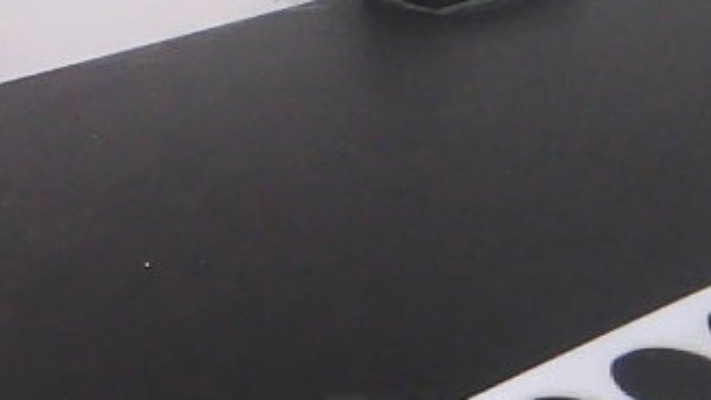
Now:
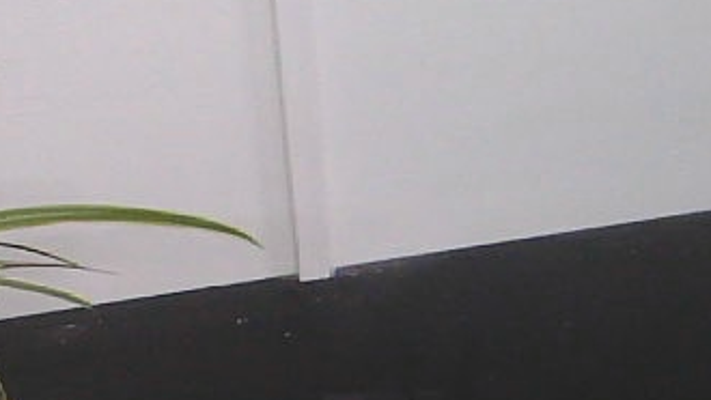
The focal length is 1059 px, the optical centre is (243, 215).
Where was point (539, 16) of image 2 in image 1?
out of view
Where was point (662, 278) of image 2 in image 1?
[199, 82]
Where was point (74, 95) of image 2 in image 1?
out of view
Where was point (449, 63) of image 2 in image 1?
out of view
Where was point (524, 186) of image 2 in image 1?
[31, 6]
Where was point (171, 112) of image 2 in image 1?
out of view
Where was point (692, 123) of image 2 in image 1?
out of view
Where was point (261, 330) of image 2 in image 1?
out of view
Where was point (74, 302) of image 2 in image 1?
out of view
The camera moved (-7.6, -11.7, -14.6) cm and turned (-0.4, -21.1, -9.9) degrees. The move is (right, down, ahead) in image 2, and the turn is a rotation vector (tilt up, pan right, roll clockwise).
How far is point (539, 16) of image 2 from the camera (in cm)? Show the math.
In image 1: out of view, so can't triangulate
Estimated depth ≈ 77.2 cm
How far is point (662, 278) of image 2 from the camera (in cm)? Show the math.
In image 1: (199, 82)
Lens distortion: small
Without the rotation = (199, 82) rotated by (0.4, 21.1, 9.9) degrees = (627, 96)
Shift in y = 96 - 278 = -182 px
Pixels from centre = 96 - 215 = -119 px
Depth = (focal length · move down - pixels from centre · move ahead) / shift = (1059 · (-11.7) - (-119) · (-14.6)) / (-182) = (-12390.3 - 1737.4) / (-182) = -14127.7 / (-182) = 77.6 cm
